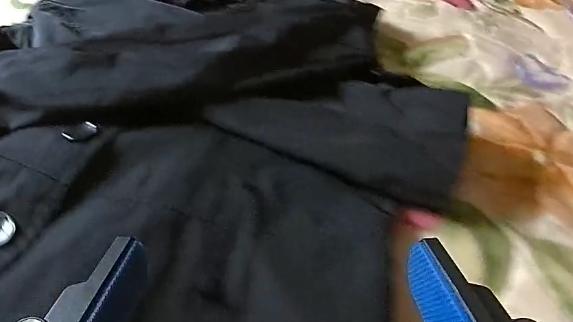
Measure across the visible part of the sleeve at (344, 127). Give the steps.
Physical size ~ 16.3 cm
Edge pixels: (232, 102), (463, 155)
Size in pixels = sqrt((463 - 232)**2 + (155 - 102)**2) = 237 px
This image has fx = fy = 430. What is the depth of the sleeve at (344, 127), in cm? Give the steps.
Depth = focal length * physical size / size in pixels = 430 * 16.3 / 237 = 29.6 cm
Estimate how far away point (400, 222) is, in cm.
24.0
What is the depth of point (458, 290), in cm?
8.4
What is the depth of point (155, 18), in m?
0.431
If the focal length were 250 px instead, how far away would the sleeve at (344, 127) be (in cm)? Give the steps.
Depth = focal length * physical size / size in pixels = 250 * 16.3 / 237 = 17.2 cm
